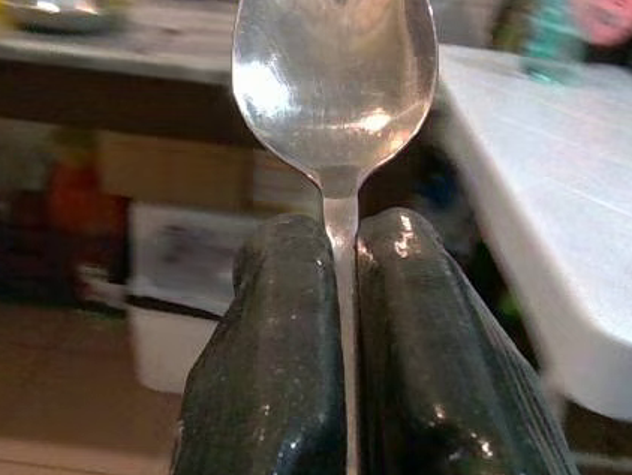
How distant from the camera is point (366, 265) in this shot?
0.268 ft

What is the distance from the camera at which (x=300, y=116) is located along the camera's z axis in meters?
0.118

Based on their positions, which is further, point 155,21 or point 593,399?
point 155,21

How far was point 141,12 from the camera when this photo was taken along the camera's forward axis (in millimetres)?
834

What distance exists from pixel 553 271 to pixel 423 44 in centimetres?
24.8

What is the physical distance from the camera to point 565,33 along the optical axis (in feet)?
2.436

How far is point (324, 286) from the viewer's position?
0.073m

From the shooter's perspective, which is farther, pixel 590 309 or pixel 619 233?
pixel 619 233

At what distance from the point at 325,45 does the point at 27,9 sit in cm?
70.6

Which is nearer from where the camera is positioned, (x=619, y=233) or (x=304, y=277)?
(x=304, y=277)

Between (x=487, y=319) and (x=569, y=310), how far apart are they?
266mm

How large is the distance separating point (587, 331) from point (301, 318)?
26.6 cm

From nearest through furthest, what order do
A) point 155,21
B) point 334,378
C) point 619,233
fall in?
1. point 334,378
2. point 619,233
3. point 155,21

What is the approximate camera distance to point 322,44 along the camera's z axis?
0.118 meters

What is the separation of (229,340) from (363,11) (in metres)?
0.078

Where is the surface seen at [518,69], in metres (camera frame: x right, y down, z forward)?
(0.272, -0.225, 0.810)

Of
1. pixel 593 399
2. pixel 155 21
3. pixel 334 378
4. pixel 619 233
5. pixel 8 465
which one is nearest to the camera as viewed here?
pixel 334 378

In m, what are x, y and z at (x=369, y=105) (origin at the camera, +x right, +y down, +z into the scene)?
(0.010, -0.026, 0.117)

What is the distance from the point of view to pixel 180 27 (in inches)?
30.96

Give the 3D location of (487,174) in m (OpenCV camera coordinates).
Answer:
(0.131, -0.048, 0.463)

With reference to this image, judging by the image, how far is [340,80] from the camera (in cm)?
11.7

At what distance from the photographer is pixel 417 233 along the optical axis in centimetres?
8.4

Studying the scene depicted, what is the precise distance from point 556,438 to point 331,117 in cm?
7.3
